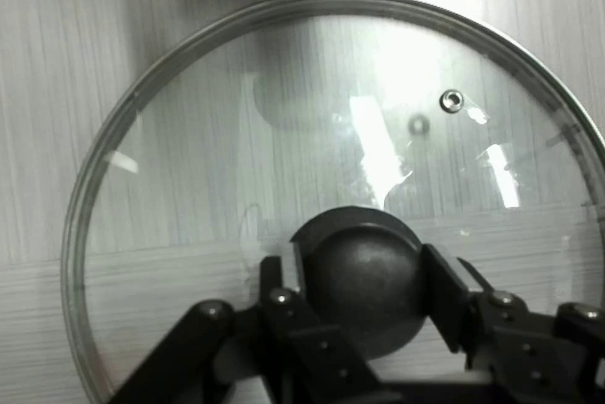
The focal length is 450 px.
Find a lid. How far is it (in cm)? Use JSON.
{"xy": [335, 103], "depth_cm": 20.3}
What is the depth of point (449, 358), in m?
0.208
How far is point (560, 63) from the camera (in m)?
0.203
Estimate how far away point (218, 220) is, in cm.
20.8
